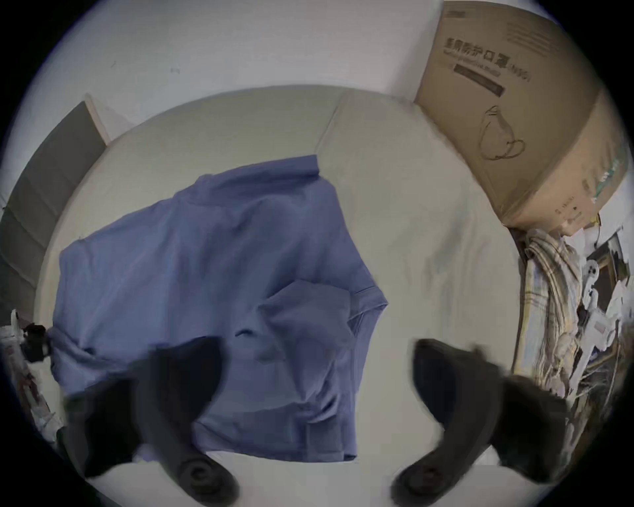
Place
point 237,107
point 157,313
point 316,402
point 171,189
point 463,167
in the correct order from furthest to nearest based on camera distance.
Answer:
point 237,107, point 463,167, point 171,189, point 157,313, point 316,402

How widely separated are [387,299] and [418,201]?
0.497 feet

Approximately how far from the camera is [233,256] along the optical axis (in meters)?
0.206

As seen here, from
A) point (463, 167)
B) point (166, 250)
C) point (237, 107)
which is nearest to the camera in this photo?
point (166, 250)

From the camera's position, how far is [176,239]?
209 millimetres

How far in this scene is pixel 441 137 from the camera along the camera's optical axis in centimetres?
35.8

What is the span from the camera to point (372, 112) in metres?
0.368

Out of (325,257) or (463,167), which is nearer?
(325,257)

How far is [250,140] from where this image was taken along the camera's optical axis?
0.278 metres

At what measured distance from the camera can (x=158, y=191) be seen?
0.223 meters

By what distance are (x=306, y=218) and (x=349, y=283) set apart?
8.3 cm

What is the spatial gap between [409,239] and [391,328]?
0.103 meters

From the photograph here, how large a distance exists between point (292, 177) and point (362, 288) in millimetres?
163

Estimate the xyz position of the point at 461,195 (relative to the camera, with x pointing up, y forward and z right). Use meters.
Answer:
(0.101, 0.250, 0.248)

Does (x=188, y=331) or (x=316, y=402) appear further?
(x=188, y=331)

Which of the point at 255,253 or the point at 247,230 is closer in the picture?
the point at 255,253

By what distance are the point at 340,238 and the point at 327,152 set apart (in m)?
0.158

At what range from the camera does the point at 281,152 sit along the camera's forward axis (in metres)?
0.259

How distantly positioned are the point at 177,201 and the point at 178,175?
0.164 feet

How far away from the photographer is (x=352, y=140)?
287 millimetres

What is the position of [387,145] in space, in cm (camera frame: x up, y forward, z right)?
(19.9, 29.1, 12.8)

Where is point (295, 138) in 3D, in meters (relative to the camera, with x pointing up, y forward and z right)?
(0.199, 0.281, -0.037)

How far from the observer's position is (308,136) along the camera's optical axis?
0.938ft
